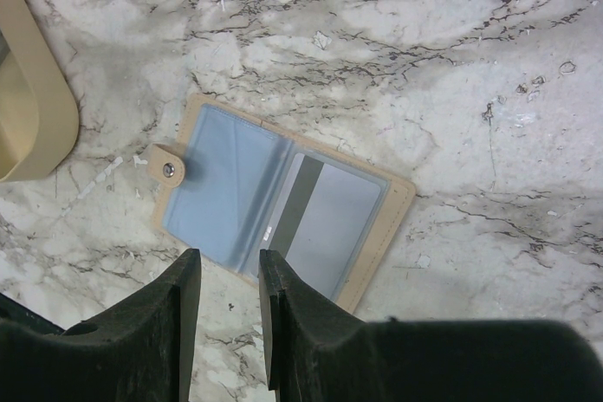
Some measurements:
**Question:** If the beige oval dish located at (14,114) were shoved to the right across the picture, would it head toward the edge or the middle?
Options: the edge | the middle
**Answer:** the middle

**Question:** If you cut the photo in half but wanted to keep the beige oval dish located at (14,114), which half would you keep, right or left?
Options: right | left
**Answer:** left

